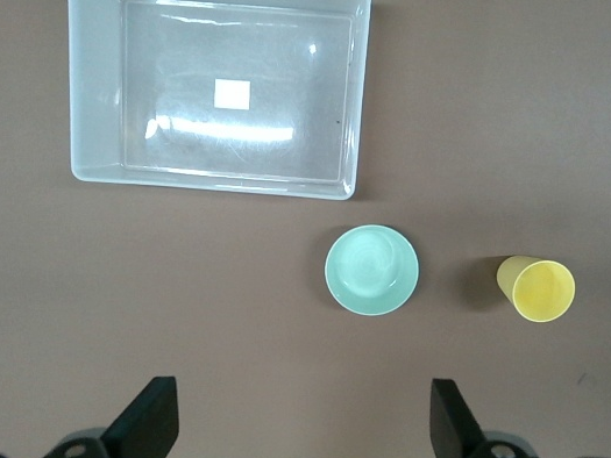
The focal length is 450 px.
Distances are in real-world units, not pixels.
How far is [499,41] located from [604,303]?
0.39 meters

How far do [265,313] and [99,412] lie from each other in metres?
0.29

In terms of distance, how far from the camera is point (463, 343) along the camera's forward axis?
2.056 feet

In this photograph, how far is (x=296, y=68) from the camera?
58.3 cm

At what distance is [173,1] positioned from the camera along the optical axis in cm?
58.0

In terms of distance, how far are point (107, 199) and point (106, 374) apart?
0.26 metres

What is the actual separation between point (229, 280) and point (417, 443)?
367 mm

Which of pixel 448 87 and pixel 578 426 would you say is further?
pixel 578 426

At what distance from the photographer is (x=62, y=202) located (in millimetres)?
628

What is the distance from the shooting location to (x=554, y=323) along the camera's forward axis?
2.016 feet

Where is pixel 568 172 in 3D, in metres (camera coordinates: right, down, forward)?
(0.352, -0.076, 0.583)

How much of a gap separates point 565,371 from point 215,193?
1.825 ft

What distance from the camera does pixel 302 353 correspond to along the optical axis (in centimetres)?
64.2

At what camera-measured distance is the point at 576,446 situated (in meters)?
0.64

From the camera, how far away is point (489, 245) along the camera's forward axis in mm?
604

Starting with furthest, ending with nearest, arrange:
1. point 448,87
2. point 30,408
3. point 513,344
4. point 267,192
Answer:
1. point 30,408
2. point 513,344
3. point 448,87
4. point 267,192

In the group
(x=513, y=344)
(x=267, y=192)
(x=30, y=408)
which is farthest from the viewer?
(x=30, y=408)

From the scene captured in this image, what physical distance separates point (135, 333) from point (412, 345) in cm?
39.4

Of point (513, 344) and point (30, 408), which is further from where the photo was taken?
point (30, 408)

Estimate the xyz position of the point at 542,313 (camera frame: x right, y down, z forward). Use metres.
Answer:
(0.292, 0.104, 0.534)

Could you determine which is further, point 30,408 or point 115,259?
point 30,408

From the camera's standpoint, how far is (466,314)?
621 millimetres

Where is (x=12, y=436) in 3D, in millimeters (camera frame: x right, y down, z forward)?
(-435, 309, 686)
